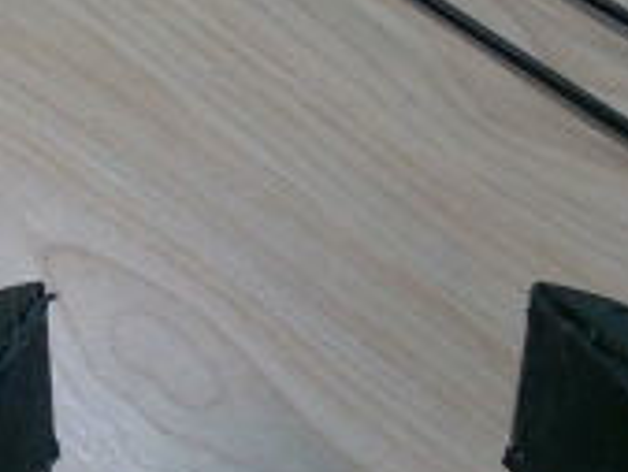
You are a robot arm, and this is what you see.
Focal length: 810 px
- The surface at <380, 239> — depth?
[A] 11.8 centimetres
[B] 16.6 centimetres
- B
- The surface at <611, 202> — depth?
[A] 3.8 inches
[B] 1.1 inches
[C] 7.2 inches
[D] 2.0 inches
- C
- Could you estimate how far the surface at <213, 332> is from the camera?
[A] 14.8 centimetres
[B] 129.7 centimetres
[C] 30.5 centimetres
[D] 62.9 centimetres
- A
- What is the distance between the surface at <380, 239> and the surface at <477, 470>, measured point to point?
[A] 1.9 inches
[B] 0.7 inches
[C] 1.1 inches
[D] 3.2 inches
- A
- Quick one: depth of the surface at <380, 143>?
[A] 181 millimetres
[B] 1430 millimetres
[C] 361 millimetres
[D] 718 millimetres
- A
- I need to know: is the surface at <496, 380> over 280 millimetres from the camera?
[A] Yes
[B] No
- B
